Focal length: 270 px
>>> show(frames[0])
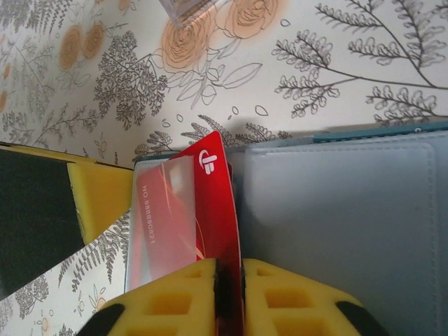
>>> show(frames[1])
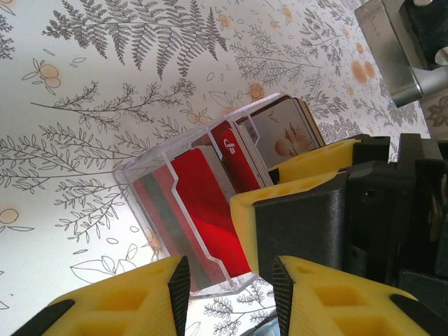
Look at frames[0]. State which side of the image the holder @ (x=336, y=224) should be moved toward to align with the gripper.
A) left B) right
A
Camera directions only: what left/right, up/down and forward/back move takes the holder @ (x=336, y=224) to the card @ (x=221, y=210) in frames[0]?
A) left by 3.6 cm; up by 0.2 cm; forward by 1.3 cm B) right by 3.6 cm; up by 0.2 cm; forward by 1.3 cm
A
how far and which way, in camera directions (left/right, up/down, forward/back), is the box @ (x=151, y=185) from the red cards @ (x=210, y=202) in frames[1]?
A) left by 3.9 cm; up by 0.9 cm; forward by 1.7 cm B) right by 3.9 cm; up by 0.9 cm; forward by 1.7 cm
A
